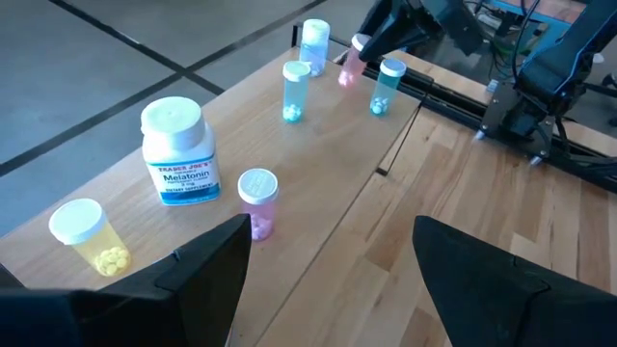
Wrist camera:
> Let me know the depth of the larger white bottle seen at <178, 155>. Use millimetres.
Estimated at 219 millimetres.
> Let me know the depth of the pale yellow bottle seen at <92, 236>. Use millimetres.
Estimated at 180 millimetres.
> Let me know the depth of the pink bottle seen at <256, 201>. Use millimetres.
Estimated at 205 millimetres.
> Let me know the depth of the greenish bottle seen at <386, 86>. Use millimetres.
Estimated at 341 millimetres.
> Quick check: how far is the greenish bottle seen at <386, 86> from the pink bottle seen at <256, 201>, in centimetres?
About 21.4 centimetres.
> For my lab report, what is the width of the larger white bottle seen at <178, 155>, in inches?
Maybe 1.9 inches.
